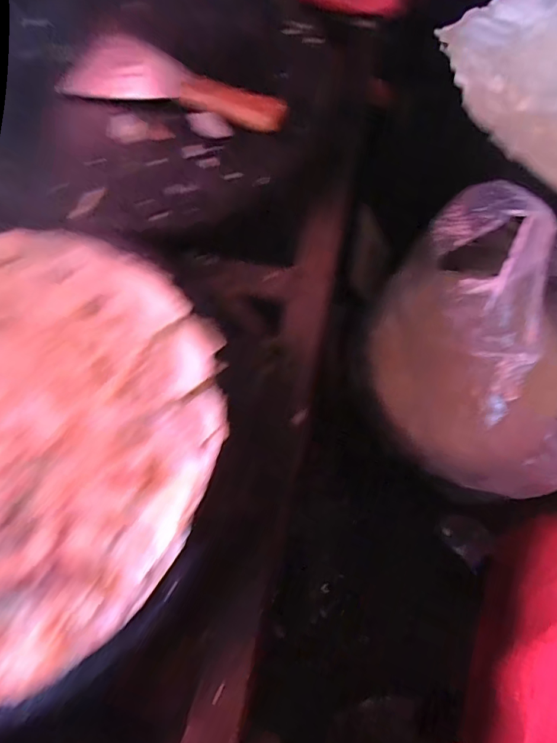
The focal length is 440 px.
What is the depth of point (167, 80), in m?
0.442
